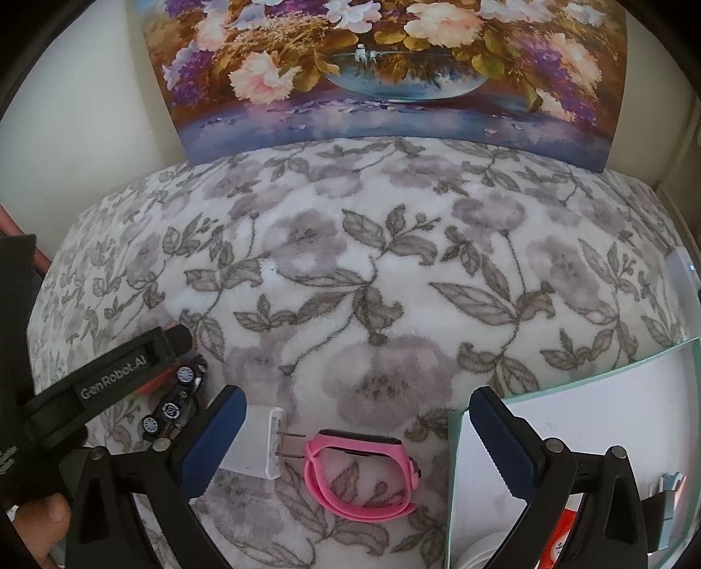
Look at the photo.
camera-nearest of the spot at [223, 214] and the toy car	The toy car.
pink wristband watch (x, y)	[364, 477]
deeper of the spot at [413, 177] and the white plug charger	The spot at [413, 177].
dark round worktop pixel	Dark round worktop not visible.
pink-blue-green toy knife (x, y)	Pink-blue-green toy knife not visible.
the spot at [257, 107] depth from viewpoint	23.3 cm.
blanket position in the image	[372, 272]
